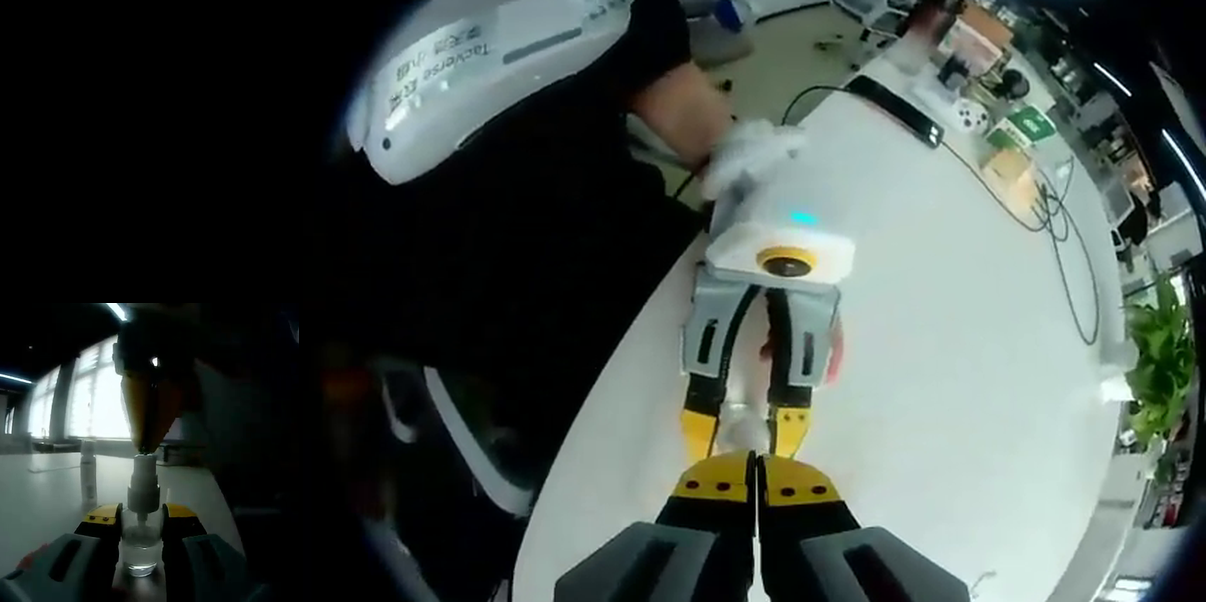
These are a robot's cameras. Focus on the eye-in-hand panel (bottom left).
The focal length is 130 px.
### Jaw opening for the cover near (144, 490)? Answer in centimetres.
~1.8 cm.

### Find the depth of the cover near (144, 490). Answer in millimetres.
~81 mm.

